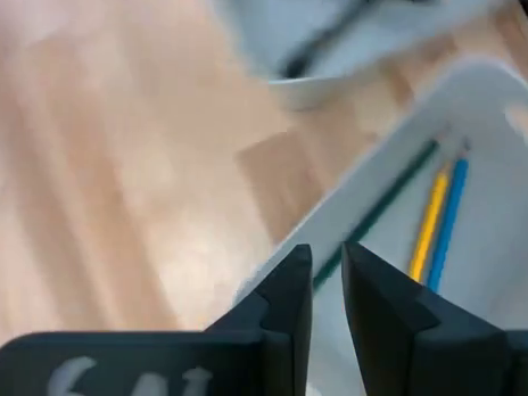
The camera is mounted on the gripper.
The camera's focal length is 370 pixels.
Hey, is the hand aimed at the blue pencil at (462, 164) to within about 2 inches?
No.
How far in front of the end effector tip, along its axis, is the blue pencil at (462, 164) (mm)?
Only counting the approach direction, the blue pencil at (462, 164) is forward of the fingertip plane by 148 millimetres.
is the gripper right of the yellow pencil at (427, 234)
No.
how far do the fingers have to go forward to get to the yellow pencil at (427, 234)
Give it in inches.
Depth-wise, along the approach, the yellow pencil at (427, 234) lies in front of the fingers by 5.1 inches.
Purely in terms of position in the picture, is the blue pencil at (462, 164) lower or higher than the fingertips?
In the picture, the blue pencil at (462, 164) appears higher than the fingertips.
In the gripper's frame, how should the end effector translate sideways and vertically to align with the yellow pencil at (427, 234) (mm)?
Aligning the claw with the yellow pencil at (427, 234) in the end effector's frame takes 82 millimetres to the right and 55 millimetres down.
